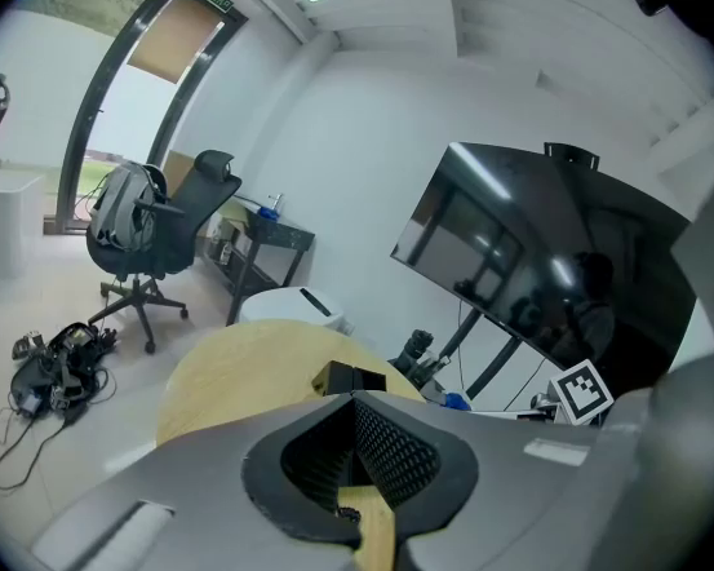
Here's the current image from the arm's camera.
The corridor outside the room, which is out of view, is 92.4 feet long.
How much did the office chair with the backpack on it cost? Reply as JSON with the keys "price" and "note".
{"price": null, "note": "The photo doesn't show what the chair cost, so I can't tell."}

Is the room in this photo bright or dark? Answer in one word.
Bright

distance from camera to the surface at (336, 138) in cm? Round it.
122 centimeters

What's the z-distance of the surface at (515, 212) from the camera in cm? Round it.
58 centimeters

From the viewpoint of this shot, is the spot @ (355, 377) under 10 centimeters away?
no

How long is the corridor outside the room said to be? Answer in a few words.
92.4 feet

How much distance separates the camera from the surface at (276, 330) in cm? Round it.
43 centimeters

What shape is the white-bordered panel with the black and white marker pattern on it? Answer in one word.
Square

